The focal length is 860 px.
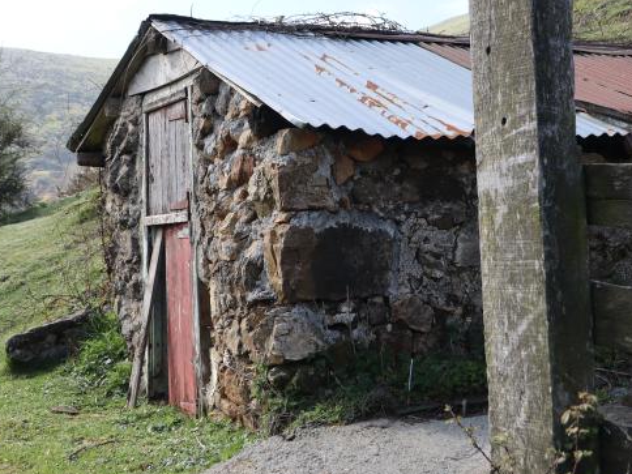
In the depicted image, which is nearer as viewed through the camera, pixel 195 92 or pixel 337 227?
pixel 337 227

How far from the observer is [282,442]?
19.6 ft

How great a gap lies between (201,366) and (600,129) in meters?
3.95

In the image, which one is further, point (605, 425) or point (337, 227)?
point (337, 227)

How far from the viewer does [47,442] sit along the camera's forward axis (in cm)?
755

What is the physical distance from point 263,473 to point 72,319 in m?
6.15

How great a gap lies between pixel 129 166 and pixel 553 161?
791 cm

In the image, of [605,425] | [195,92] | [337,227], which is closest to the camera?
[605,425]

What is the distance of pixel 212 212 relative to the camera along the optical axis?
7.48m

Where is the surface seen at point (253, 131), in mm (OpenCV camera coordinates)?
(-471, -824, 6735)

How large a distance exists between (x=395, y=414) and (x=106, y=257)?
5.71 metres

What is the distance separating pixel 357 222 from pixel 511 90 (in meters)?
4.03

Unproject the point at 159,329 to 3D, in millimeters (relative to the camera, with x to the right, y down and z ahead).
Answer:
(-1526, 909, 8884)

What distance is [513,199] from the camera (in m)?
2.45

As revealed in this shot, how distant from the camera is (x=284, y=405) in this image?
249 inches

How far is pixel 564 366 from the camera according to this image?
2.41m

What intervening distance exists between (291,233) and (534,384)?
3.93 m

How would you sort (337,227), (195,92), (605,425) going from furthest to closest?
(195,92) → (337,227) → (605,425)

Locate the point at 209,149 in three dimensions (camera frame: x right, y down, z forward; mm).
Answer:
(-902, -759, 7533)

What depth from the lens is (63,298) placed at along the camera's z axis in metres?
12.8

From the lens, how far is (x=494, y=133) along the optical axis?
2.51 m

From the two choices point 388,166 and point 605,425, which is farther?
point 388,166

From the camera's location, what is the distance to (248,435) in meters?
6.50
